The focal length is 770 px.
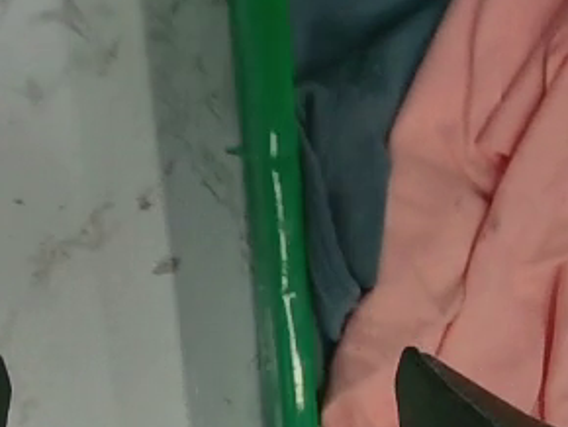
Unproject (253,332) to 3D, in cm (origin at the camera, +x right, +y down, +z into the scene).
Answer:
(-1.2, 4.7, 30.1)

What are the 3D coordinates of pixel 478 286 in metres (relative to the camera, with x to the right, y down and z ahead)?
(0.067, 0.026, 0.273)

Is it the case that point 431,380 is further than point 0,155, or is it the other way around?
point 0,155

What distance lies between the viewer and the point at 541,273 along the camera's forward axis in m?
0.282

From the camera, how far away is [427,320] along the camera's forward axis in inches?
10.36

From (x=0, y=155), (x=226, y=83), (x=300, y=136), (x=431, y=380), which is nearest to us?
(x=431, y=380)

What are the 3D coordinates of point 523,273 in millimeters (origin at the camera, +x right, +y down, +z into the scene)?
(84, 22, 280)

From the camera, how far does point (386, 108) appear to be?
262 mm

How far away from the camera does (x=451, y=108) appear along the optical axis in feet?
0.881

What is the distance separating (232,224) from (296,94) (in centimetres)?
6.7

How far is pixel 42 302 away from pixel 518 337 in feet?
0.566

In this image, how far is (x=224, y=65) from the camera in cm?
28.4

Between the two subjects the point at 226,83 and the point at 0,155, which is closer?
the point at 0,155

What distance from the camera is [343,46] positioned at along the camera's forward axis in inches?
10.44

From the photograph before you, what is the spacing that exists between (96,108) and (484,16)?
133 millimetres

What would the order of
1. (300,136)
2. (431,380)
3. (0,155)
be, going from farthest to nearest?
1. (0,155)
2. (300,136)
3. (431,380)

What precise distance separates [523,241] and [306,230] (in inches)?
3.42

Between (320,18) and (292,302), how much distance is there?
9.4 centimetres

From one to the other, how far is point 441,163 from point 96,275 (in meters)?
0.128

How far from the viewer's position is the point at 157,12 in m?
0.273

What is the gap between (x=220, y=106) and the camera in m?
0.285

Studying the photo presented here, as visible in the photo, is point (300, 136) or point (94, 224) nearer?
point (300, 136)

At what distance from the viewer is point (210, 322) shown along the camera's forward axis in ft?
0.965
